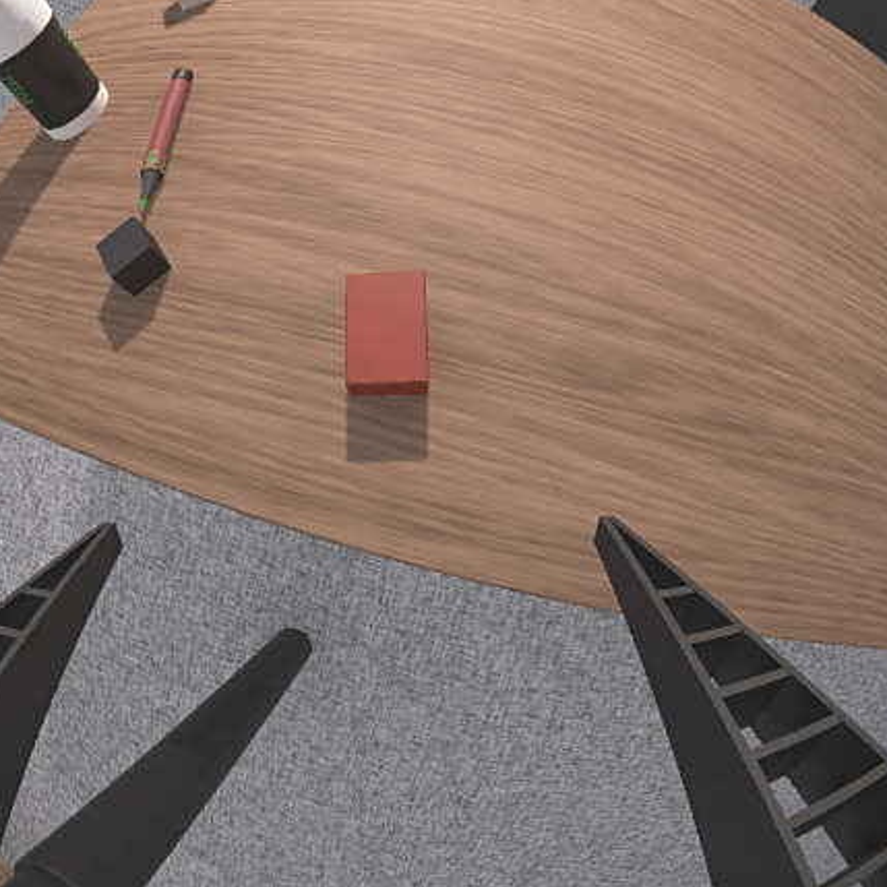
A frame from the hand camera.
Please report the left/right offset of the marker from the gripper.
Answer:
Left by 0.145 m
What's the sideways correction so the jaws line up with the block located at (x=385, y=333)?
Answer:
Right by 0.006 m
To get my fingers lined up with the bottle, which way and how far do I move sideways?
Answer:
Left by 0.237 m
